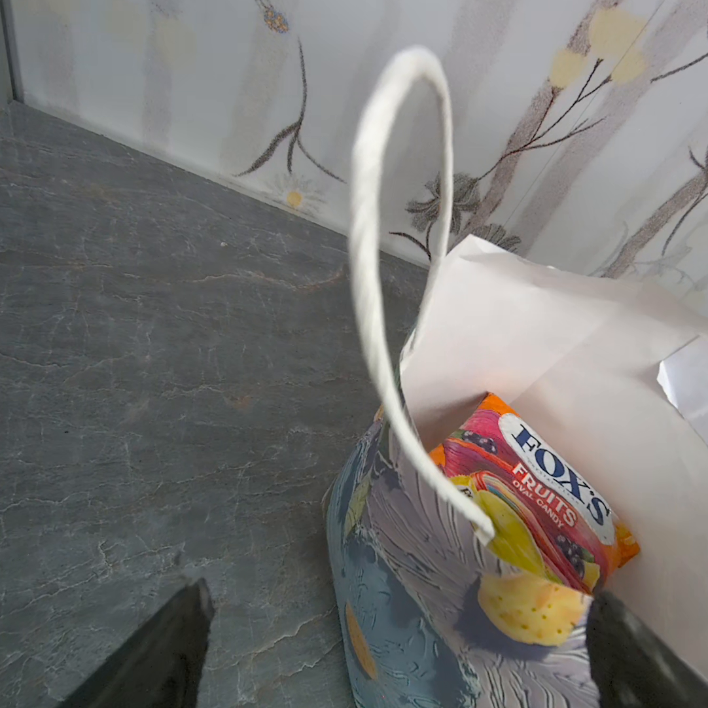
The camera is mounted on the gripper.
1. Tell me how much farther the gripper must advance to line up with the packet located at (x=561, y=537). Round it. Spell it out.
Four inches
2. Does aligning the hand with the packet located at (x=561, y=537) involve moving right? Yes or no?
Yes
